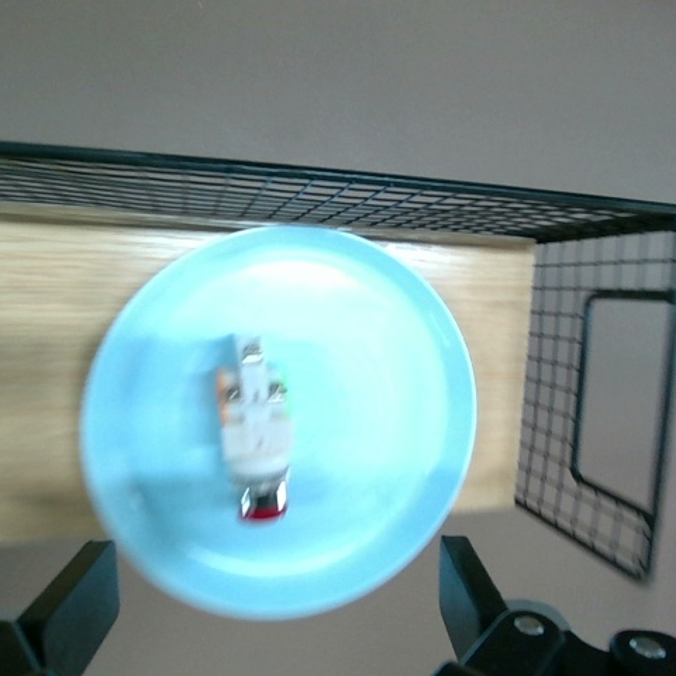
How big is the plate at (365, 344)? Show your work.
Real size ≈ 19.1 cm
Edges: (80, 422), (475, 422)
Apparent size = 475 - 80 = 395 px
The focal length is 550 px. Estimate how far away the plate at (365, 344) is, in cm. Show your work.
Distance from the camera = focal length · real size / apparent size = 550 · 19.1 / 395 = 26.6 cm
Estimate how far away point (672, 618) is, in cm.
58.8
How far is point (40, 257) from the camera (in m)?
0.24
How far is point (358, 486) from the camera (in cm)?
28.3
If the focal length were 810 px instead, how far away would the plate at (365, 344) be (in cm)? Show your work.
Distance from the camera = focal length · real size / apparent size = 810 · 19.1 / 395 = 39.2 cm
